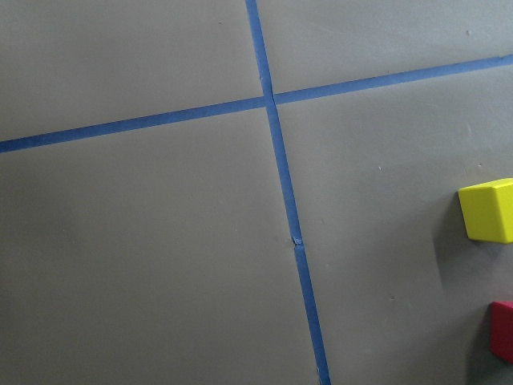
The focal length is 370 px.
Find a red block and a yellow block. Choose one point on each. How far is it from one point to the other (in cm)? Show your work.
Red block: pixel (501, 341), depth ≈ 34.3 cm
Yellow block: pixel (486, 202), depth ≈ 32.0 cm
Gap in the image plane ≈ 13.2 cm
Depth gap = 34.3 - 32.0 = 2.3 cm
Total distance = √(gap in the image plane² + depth gap²) = √(13.2² + 2.3²) = 13.4 cm
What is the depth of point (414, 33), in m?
0.359
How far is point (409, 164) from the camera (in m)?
0.355
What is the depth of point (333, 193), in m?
0.347
